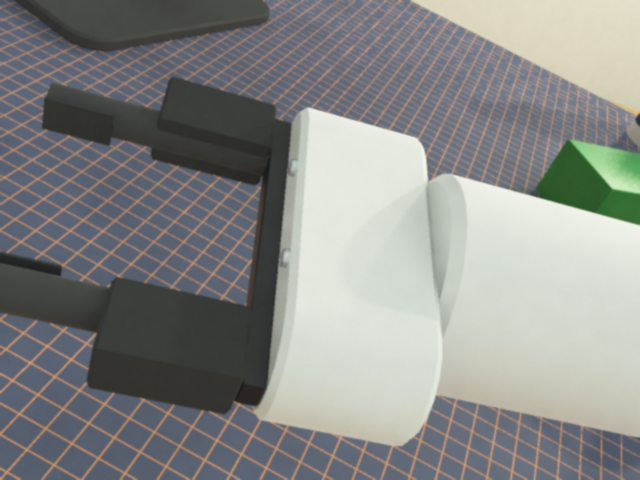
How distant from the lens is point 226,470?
316mm

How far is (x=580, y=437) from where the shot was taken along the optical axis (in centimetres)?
41.3

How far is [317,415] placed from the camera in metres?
0.183

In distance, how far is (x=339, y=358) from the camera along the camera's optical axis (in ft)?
0.588

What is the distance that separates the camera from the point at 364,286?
191mm

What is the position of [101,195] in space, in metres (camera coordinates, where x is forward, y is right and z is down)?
(0.420, -0.116, -0.024)

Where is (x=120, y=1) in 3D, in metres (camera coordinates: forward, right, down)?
(0.587, -0.148, -0.177)

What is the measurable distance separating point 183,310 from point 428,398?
0.198 ft

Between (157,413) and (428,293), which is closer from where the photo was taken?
(428,293)

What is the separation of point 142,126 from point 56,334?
0.145 metres

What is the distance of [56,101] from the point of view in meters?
0.220

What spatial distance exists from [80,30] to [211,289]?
0.238 meters

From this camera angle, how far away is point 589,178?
1.895ft

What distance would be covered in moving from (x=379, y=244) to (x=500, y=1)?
3777 millimetres

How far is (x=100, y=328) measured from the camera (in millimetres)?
173

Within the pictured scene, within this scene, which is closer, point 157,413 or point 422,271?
point 422,271

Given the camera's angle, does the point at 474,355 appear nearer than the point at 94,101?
Yes
